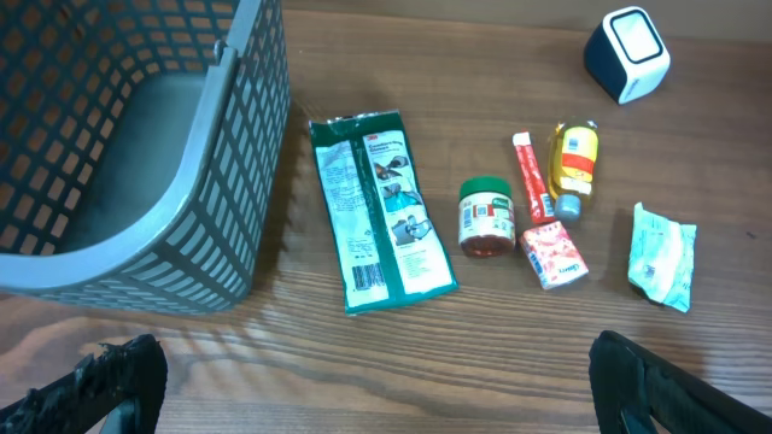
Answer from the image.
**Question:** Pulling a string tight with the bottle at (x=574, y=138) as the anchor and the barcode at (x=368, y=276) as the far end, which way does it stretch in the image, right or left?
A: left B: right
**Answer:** A

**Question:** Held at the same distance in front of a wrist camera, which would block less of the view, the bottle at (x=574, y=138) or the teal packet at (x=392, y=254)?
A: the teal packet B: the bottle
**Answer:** B

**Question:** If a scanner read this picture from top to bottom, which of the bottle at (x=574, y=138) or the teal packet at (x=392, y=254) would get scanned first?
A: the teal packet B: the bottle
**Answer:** B

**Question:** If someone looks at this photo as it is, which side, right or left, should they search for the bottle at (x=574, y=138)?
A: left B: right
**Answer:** B

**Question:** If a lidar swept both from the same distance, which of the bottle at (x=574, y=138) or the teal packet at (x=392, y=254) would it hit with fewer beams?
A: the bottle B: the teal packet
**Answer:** A

